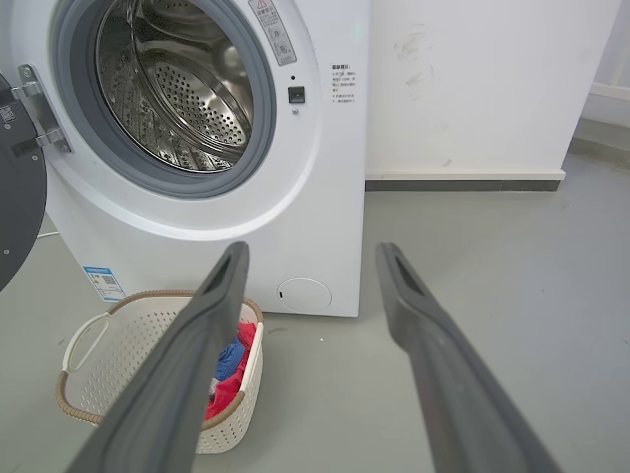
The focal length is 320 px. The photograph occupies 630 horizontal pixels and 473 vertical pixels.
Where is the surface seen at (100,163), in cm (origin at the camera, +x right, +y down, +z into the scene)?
(-37.2, -12.6, 54.9)

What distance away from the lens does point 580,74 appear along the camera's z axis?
896 millimetres

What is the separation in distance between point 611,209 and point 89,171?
1401mm

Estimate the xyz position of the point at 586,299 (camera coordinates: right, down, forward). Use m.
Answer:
(0.617, 0.143, 0.742)

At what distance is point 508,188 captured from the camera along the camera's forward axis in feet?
3.654

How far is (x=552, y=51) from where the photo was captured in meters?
0.867

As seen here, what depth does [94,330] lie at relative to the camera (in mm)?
549

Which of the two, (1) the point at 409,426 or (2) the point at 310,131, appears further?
(1) the point at 409,426

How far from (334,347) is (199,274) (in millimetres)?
316

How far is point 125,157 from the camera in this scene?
55.2cm

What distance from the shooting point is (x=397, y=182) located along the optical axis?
1135mm

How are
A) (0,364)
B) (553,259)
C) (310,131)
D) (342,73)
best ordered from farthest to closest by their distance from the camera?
1. (553,259)
2. (0,364)
3. (310,131)
4. (342,73)

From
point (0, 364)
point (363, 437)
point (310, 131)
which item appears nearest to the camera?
point (310, 131)

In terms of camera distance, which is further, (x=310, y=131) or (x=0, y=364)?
(x=0, y=364)

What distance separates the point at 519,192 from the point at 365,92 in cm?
94.2

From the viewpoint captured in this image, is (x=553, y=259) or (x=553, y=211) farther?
(x=553, y=211)

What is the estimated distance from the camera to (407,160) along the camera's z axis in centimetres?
108.2

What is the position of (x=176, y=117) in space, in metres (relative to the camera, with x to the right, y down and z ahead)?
(-0.368, -0.316, 0.846)

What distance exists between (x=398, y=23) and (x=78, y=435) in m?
1.154

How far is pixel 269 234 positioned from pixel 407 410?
39.3 cm

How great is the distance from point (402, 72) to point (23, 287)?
122.6 cm

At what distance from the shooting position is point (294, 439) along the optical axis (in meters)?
0.542

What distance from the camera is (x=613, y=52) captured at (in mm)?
1271
